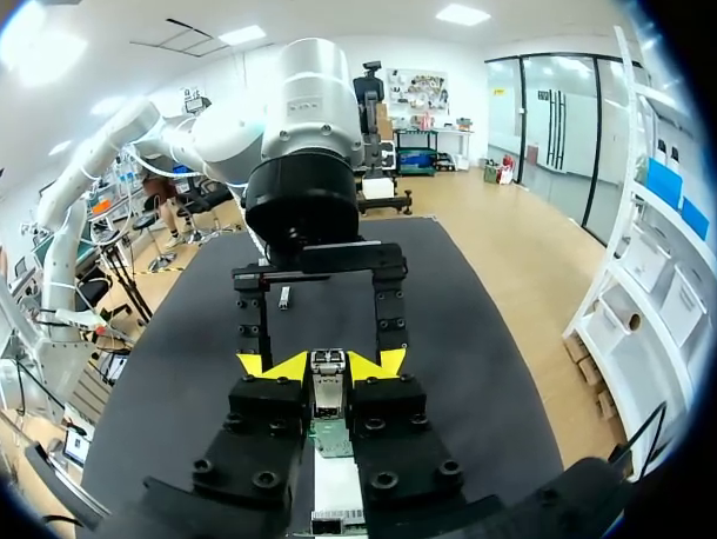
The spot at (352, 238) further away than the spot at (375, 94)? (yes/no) no
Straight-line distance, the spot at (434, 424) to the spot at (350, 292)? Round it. About 11 inches.
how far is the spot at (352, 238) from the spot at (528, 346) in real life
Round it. Just about 55 inches.
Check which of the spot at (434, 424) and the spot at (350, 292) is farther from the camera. The spot at (350, 292) is more distant.
